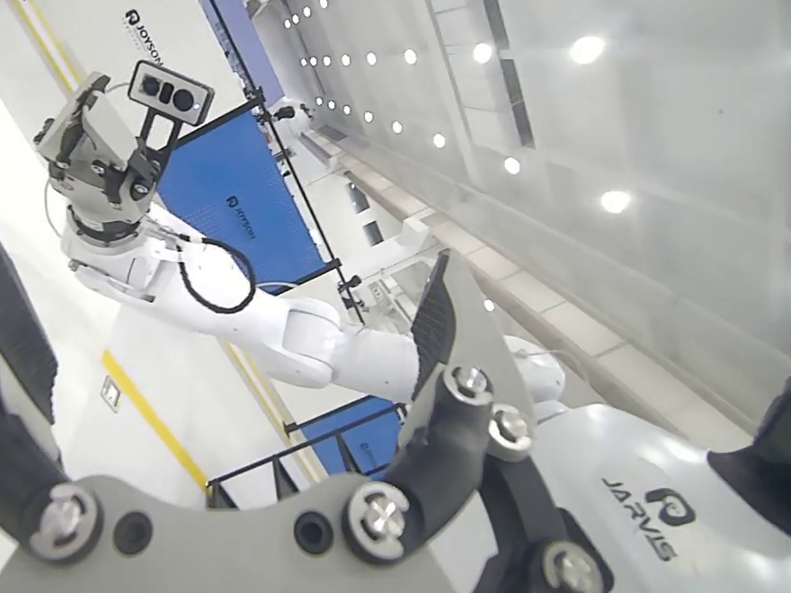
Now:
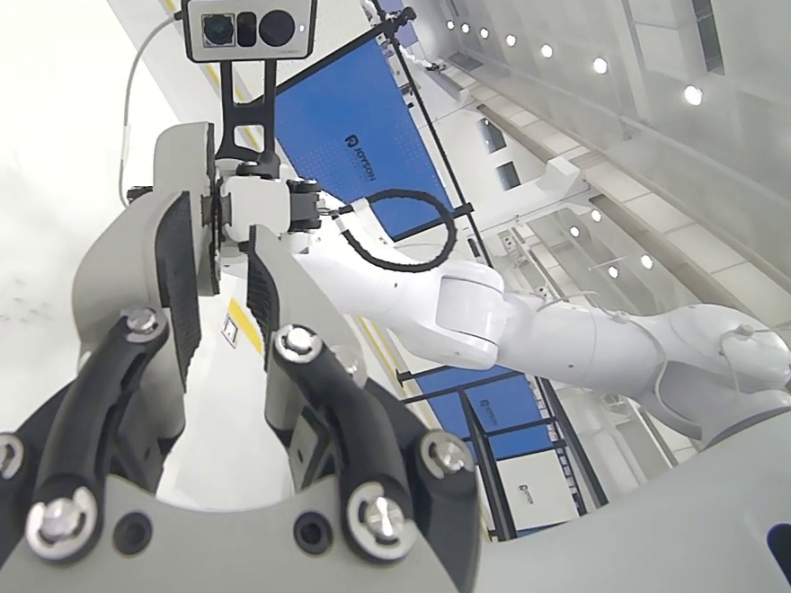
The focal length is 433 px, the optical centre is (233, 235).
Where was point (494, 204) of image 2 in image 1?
[363, 259]
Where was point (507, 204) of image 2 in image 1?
[373, 258]
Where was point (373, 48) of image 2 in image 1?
[249, 119]
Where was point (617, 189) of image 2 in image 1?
[459, 243]
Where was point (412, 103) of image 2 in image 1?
[285, 169]
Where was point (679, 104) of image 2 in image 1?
[502, 173]
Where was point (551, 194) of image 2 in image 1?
[408, 249]
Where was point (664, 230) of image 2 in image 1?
[499, 277]
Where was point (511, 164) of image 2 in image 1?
[374, 223]
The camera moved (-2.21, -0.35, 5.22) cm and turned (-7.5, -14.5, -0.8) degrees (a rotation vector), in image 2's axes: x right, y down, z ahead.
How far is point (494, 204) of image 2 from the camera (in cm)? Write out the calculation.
In image 1: (363, 259)
Lens distortion: small
With the camera's turn undone = (363, 259) rotated by (7.5, 14.5, 0.8) degrees = (496, 204)
Parallax in x = 496 - 494 = 2 px, too small to triangulate
Estimated depth ~ 605.4 cm
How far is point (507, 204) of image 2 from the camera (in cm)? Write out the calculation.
In image 1: (373, 258)
Lens distortion: small
With the camera's turn undone = (373, 258) rotated by (7.5, 14.5, 0.8) degrees = (508, 203)
Parallax in x = 508 - 507 = 1 px, too small to triangulate
Estimated depth ~ 598.8 cm
